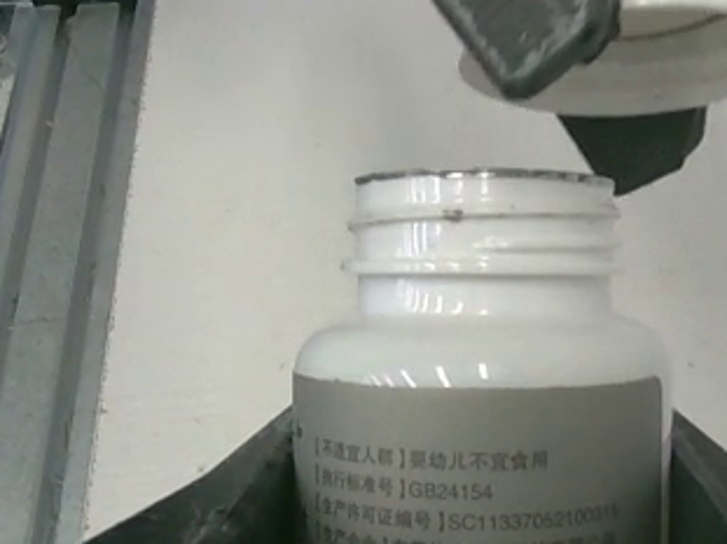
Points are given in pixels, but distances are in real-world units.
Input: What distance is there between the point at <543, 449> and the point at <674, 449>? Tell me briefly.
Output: Around 3.2 centimeters, point to point.
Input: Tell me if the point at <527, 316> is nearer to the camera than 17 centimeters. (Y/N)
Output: Y.
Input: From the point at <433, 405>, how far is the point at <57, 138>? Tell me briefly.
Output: approx 38.0 centimeters
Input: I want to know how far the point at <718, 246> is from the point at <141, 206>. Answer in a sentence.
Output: My estimate is 24.7 centimeters.
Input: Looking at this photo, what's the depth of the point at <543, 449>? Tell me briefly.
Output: Close to 9.7 centimeters.
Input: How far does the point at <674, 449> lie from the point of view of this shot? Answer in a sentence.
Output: Its depth is about 12.0 centimeters.
